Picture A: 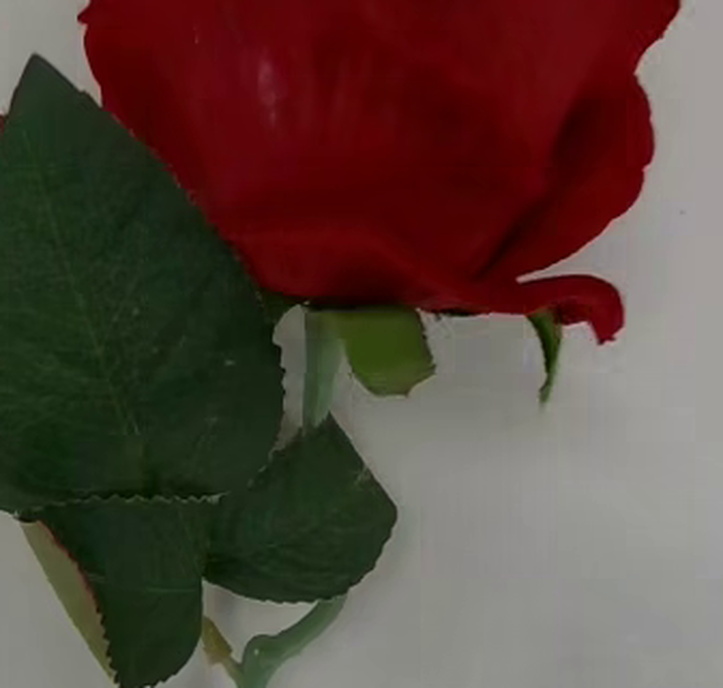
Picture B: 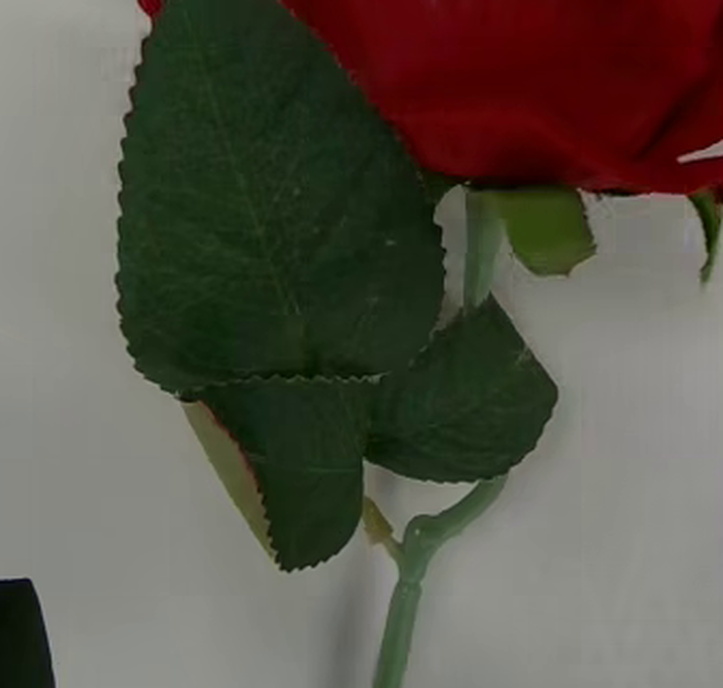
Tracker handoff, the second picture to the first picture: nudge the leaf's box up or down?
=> down
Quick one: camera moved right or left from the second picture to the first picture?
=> right
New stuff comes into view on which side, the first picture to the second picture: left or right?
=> left
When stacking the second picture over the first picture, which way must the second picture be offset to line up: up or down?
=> down
